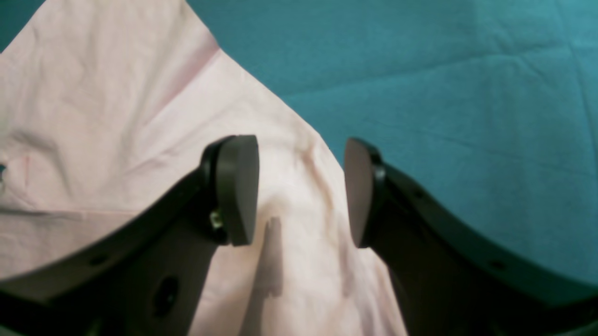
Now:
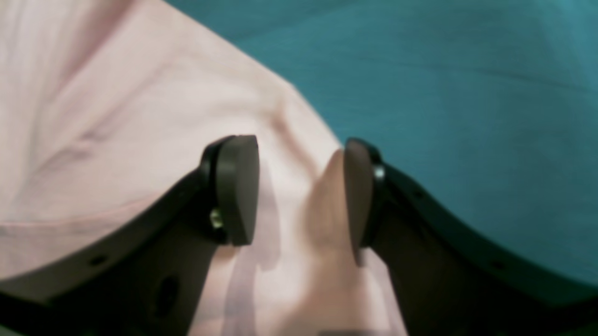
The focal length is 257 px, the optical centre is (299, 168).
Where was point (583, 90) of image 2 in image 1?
[511, 160]
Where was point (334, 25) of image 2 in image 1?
[352, 92]
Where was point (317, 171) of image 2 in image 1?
[330, 194]
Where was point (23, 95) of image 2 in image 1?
[109, 109]
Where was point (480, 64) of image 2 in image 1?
[447, 134]
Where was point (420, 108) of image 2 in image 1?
[404, 159]
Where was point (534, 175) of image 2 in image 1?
[473, 212]
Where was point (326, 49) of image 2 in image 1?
[344, 108]
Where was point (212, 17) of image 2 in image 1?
[264, 72]
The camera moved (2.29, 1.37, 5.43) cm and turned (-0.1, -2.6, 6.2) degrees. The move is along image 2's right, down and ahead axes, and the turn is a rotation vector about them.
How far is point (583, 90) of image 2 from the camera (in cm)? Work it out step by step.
In image 1: (511, 160)
Lens distortion: too large to triangulate
Depth by eye ≈ 11.4 cm
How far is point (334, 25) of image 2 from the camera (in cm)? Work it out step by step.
In image 1: (352, 92)
Lens distortion: small
Corrected for the turn = (352, 92) rotated by (0.1, 2.6, -6.2) degrees = (356, 85)
Shift in y = 85 - 25 = 60 px
Pixels from centre = 85 - 168 = -83 px
Depth = (focal length * move down - pixels from centre * move ahead) / shift = (257 * 1.37 - (-83) * 5.43) / 60 = (352.09 - (-450.69)) / 60 = 802.78 / 60 = 13.4 cm
